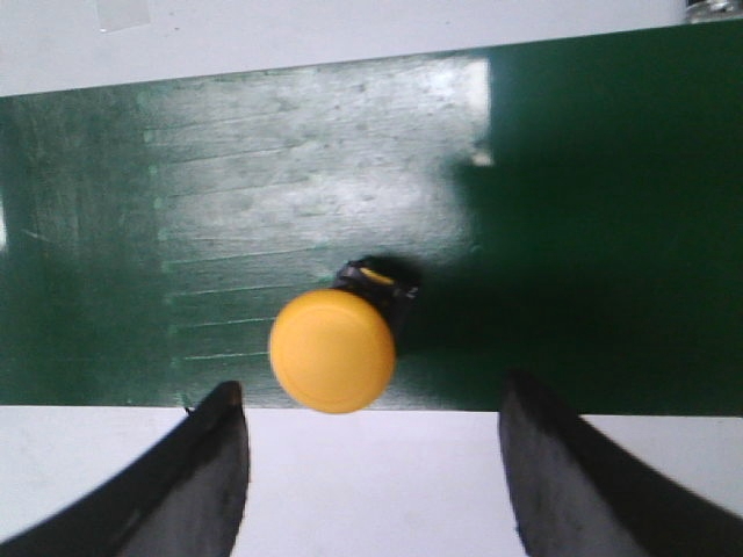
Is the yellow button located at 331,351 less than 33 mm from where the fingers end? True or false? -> False
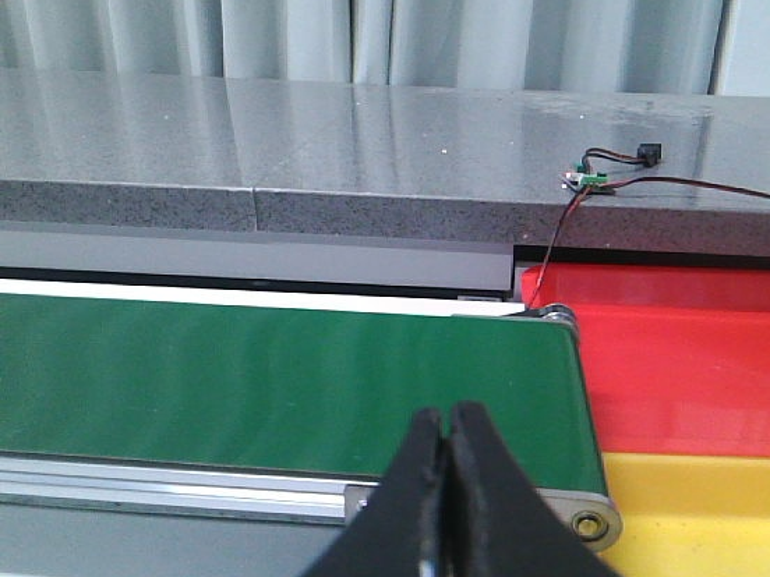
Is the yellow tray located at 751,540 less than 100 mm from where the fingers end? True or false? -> False
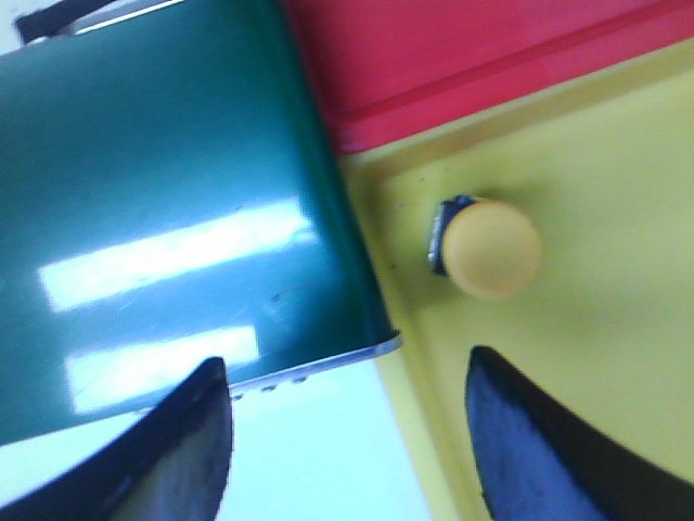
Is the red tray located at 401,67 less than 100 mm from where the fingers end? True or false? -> False
